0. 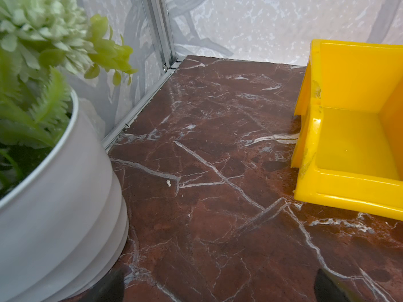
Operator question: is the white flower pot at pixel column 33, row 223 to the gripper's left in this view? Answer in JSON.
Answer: {"result": true}
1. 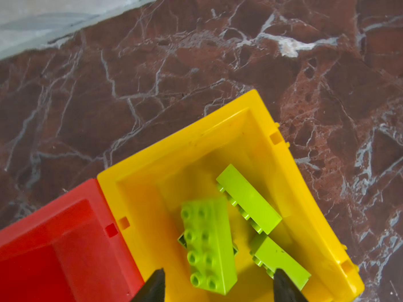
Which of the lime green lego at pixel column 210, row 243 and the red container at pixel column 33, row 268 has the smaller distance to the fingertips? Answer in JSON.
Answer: {"result": "lime green lego"}
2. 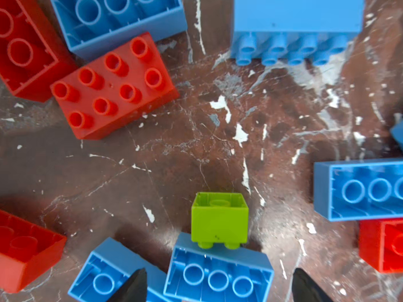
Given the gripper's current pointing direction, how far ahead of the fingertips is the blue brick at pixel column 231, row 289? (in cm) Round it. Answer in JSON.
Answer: {"result_cm": 2}
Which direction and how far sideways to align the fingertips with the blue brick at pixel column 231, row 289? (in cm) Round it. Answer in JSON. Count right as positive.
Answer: {"right_cm": 1}
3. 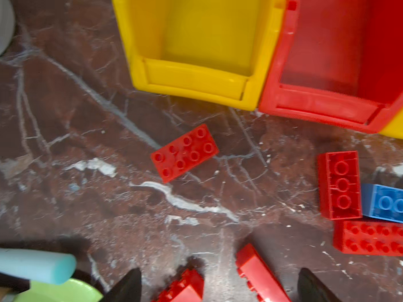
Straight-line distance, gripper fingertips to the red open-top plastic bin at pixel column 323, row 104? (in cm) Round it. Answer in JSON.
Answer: {"result_cm": 17}
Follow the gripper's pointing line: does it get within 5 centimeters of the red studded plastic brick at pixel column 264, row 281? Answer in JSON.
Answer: {"result": false}
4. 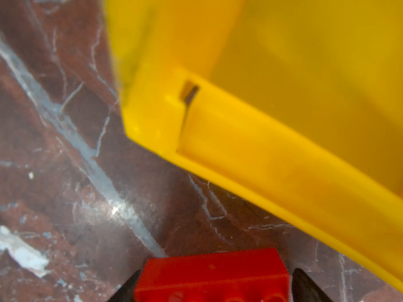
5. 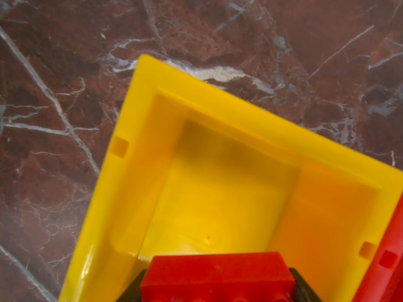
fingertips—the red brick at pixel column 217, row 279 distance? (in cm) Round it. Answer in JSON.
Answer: {"result_cm": 3}
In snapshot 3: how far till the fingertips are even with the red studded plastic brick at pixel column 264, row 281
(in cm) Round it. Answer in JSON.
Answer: {"result_cm": 6}
